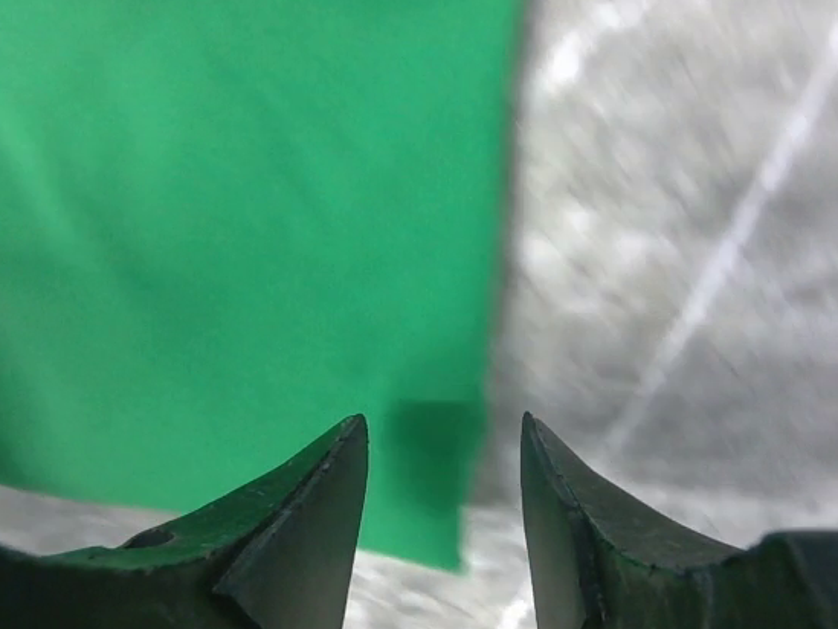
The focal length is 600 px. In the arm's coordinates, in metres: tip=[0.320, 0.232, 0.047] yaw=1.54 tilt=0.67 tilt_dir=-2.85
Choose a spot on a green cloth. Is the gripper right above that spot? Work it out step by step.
Green cloth: at (234, 217)
Spot straight below the gripper: (471, 397)
Error right in the image: about -0.069 m
Error up in the image: about 0.052 m
Image right, in the arm's axes = (cos(yaw), sin(yaw)) = (cos(1.54), sin(1.54)) = (0.031, 1.000)
Image up, in the arm's axes = (-sin(yaw), cos(yaw)) = (-1.000, 0.031)
Move = error right * image right + error up * image up = -0.069 * (0.031, 1.000) + 0.052 * (-1.000, 0.031) = (-0.054, -0.067) m
Goal = tip + move = (0.320, 0.232) + (-0.054, -0.067) = (0.266, 0.165) m
Length of the move = sqrt((-0.054)^2 + (-0.067)^2) = 0.086 m
Lined up (within 0.02 m)? 0.086 >= 0.02, so no
